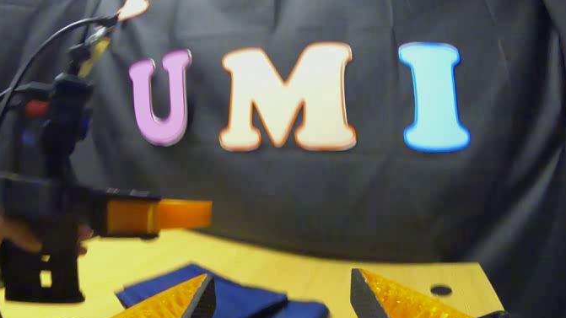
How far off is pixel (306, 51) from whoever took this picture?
Roughly 66.7 centimetres
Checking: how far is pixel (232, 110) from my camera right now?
Roughly 75.1 centimetres
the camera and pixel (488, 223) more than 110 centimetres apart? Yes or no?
No
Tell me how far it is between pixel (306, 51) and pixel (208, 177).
Roughly 50.3 centimetres
